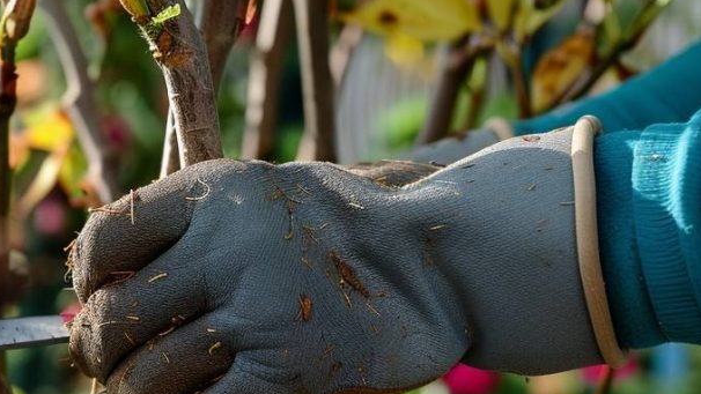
Input: depth from camera for the glove cuff @ (592,240)
No need to be exact. Reply in plain English.
Output: Roughly 0.70 meters from the viewpoint.
Input: depth from camera for the green leaf @ (419,12)
No need to be exact. Reply in plain English.
Output: Roughly 0.93 meters from the viewpoint.
Input: depth from camera for the gray gardening glove @ (325,291)
No need to be exact. Reply in plain English.
Output: Roughly 0.69 meters from the viewpoint.
Input: depth from camera for the surface at (596,231)
No need to be exact. Reply in plain English.
Output: Roughly 0.70 meters from the viewpoint.
